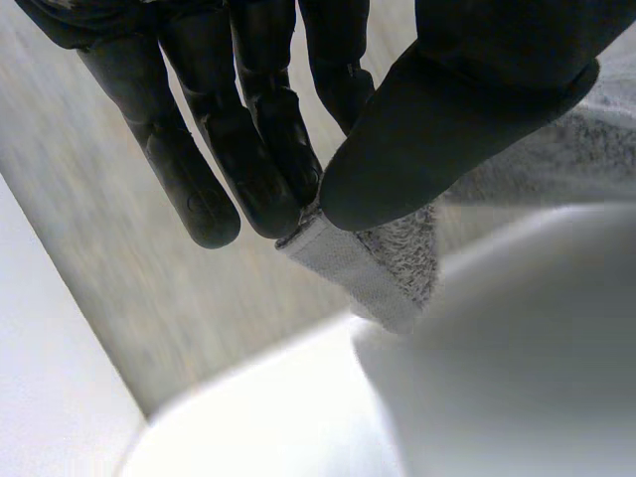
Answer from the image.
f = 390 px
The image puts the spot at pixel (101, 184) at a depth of 567 mm.
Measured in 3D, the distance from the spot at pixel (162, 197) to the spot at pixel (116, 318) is 197 mm.
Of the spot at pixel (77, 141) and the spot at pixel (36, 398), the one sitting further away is the spot at pixel (77, 141).
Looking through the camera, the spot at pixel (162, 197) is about 580 mm away.
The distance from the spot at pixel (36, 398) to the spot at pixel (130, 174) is 311 mm.
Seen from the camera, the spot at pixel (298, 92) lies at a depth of 590 mm.
